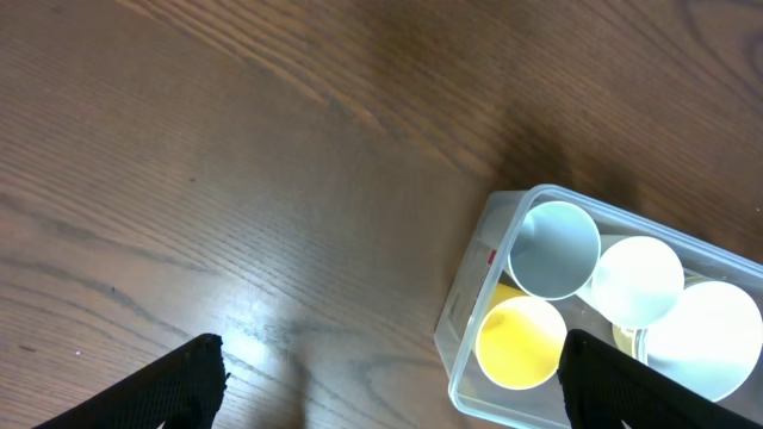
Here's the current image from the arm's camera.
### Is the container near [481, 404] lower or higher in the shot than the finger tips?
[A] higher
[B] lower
B

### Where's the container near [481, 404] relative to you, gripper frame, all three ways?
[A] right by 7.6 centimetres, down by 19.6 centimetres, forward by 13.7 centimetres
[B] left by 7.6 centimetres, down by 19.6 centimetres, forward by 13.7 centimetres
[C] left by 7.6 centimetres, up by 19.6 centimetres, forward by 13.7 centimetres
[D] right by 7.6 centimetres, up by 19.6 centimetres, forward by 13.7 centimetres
A

